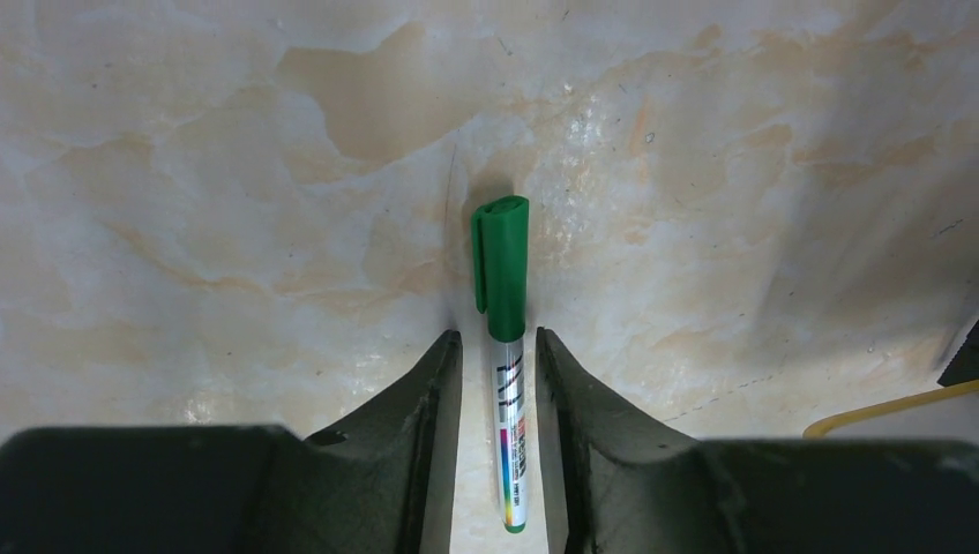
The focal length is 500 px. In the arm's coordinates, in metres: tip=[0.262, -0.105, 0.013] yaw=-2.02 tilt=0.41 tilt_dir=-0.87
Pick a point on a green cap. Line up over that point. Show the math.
Green cap: pixel (501, 218)
Where the gripper would land: (497, 341)
Offset right in the image ≈ 0.000 m
Offset up in the image ≈ 0.041 m
Image right, in the arm's axes = (cos(yaw), sin(yaw)) = (cos(-2.02), sin(-2.02)) = (-0.434, -0.901)
Image up, in the arm's axes = (-sin(yaw), cos(yaw)) = (0.901, -0.434)
Move = offset right × image right + offset up × image up = 0.000 × (-0.434, -0.901) + 0.041 × (0.901, -0.434) = (0.037, -0.018) m
Target = tip + move = (0.262, -0.105) + (0.037, -0.018) = (0.299, -0.123) m
Distance to move = √(0.037² + (-0.018)²) = 0.041 m
Lined up before the move (within 0.02 m)? 0.041 ≥ 0.02, so no
